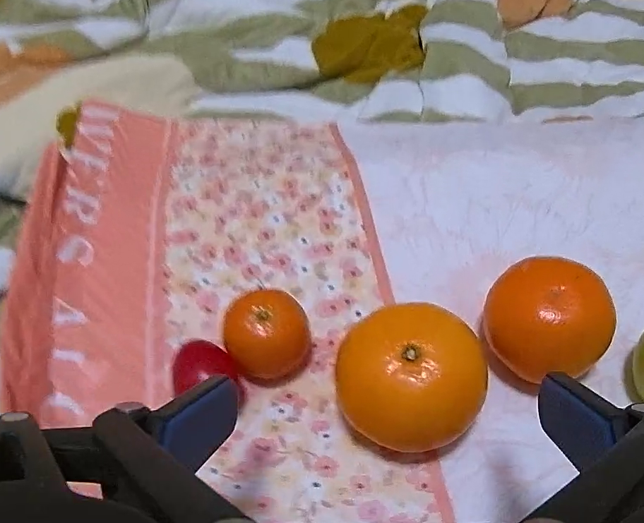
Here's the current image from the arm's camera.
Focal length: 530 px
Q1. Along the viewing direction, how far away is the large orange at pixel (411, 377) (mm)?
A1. 180 millimeters.

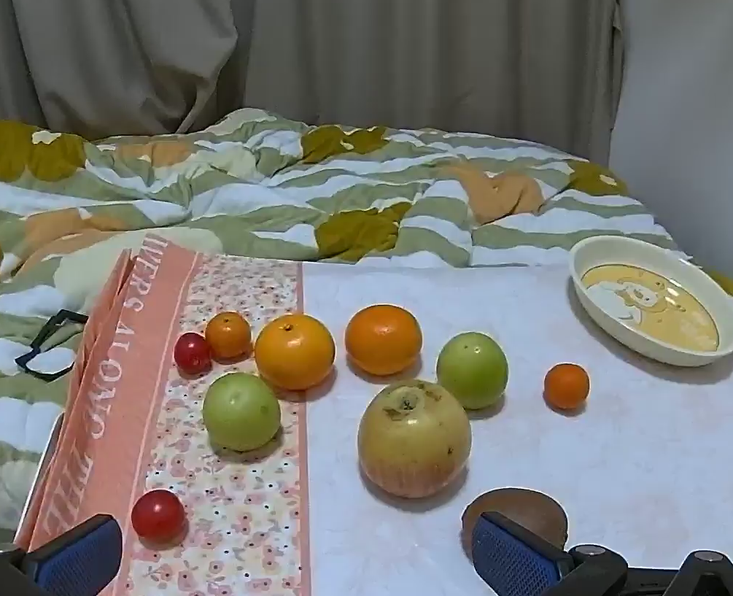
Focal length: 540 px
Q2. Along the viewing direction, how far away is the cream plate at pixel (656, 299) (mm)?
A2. 534 millimeters.

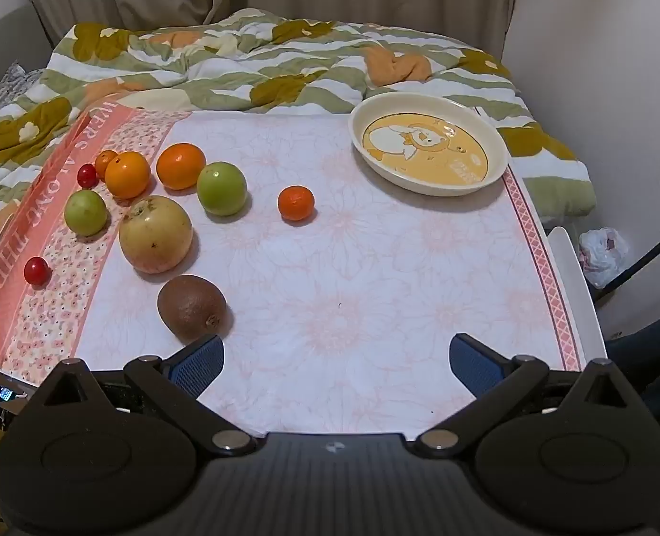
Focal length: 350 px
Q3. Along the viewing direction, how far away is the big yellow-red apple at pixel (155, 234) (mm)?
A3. 281 millimeters.

